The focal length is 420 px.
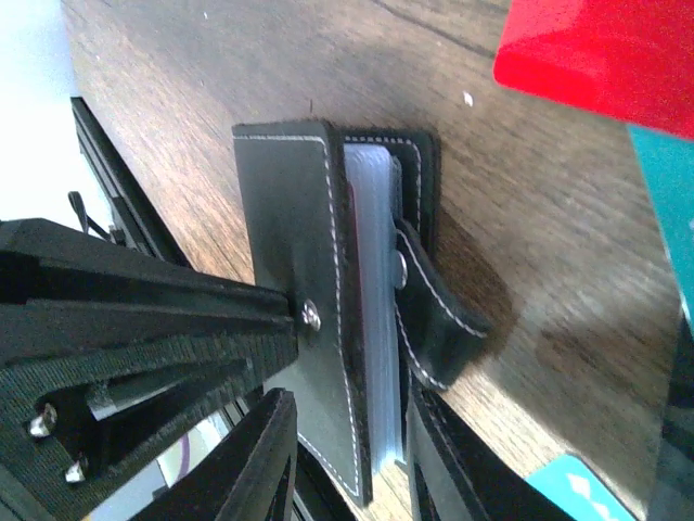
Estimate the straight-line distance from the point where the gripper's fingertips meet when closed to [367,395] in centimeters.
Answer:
2.1

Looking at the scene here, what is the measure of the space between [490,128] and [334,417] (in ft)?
0.274

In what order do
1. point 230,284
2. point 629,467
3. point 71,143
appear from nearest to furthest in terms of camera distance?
point 629,467 < point 230,284 < point 71,143

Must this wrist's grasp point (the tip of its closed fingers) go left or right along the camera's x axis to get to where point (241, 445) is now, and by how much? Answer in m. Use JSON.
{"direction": "left", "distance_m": 0.018}

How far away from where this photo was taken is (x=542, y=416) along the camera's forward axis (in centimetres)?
9.3

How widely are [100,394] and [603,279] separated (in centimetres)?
14.4

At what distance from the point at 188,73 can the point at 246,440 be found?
7.48 inches

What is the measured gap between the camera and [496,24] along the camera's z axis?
0.080 m

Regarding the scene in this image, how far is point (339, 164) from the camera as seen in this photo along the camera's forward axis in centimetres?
8.6

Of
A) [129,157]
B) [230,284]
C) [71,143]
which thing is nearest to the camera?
[230,284]

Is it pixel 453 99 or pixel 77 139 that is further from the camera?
pixel 77 139

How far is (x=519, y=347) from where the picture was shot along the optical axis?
0.094 metres

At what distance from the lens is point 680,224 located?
2.46 inches

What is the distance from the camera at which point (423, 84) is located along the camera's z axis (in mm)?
96

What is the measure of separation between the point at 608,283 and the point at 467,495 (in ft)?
0.149

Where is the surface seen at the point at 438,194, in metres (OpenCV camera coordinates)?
(0.022, -0.016, 0.101)

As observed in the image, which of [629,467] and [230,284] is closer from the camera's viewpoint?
[629,467]

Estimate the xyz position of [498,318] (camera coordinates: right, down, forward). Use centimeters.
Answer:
(3.5, 1.3, 9.6)

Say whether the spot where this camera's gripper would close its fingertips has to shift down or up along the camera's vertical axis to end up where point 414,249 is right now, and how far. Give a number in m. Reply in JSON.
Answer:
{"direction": "up", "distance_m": 0.037}

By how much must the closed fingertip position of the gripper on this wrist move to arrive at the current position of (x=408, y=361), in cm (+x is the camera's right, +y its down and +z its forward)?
(1.5, -0.8, 1.6)

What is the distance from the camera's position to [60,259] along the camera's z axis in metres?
0.108

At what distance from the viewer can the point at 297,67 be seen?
133 millimetres

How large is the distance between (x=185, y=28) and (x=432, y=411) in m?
0.197

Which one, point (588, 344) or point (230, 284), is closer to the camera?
point (588, 344)

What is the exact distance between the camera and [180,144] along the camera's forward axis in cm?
23.7

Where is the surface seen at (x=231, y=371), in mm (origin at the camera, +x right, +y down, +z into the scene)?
(-33, 32, 122)
